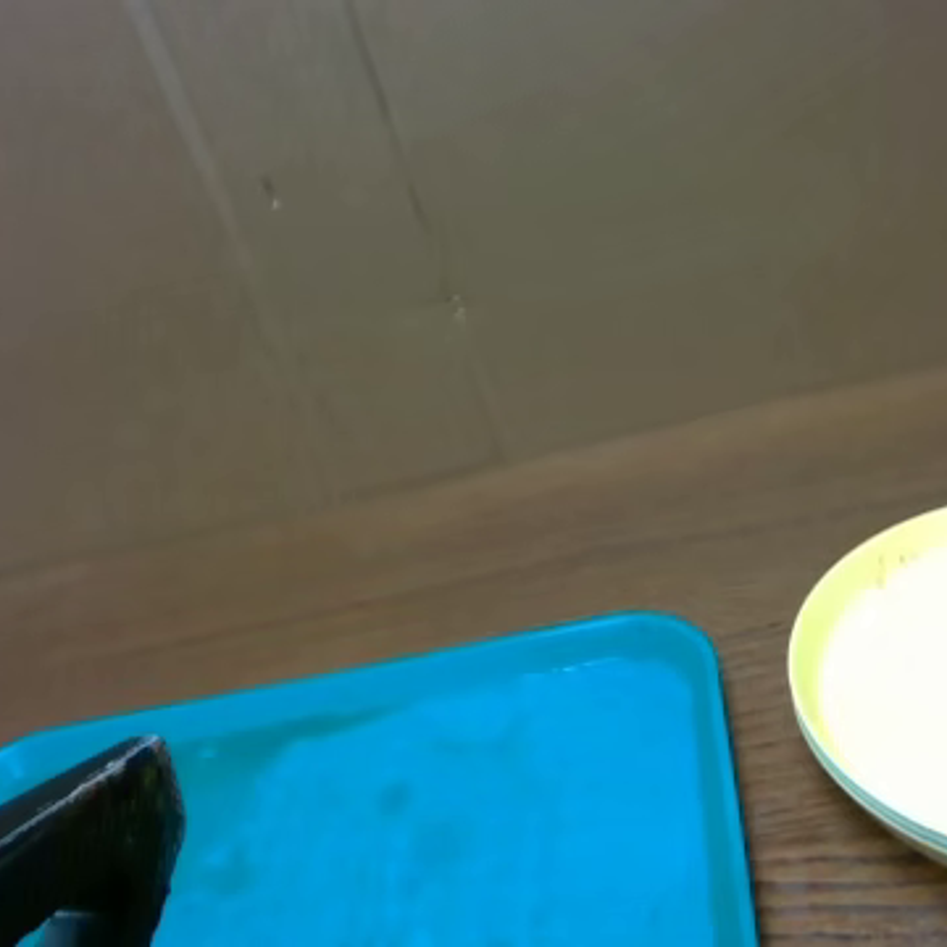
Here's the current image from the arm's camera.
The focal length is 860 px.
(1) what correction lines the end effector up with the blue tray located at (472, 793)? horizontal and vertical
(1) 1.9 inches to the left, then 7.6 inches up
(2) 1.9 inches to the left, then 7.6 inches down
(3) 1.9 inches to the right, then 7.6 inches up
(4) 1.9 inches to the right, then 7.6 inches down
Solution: (2) 1.9 inches to the left, then 7.6 inches down
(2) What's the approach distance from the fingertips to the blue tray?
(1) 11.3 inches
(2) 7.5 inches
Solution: (2) 7.5 inches
